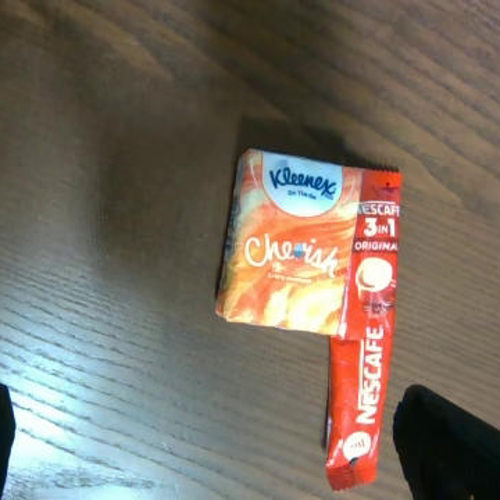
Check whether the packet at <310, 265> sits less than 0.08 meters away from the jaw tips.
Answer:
no
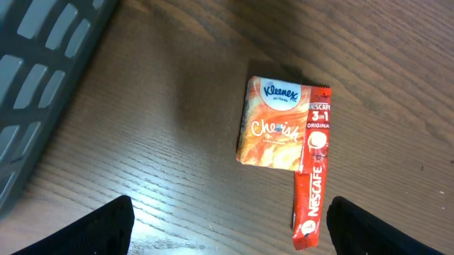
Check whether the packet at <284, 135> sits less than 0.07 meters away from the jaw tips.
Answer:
no
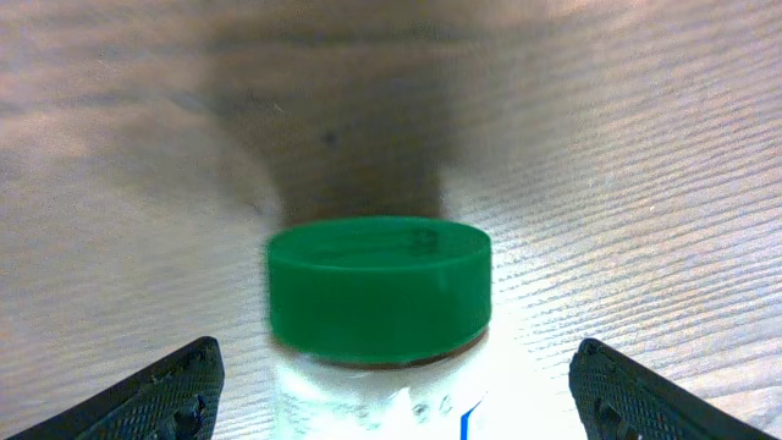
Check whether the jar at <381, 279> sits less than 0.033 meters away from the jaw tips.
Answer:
yes
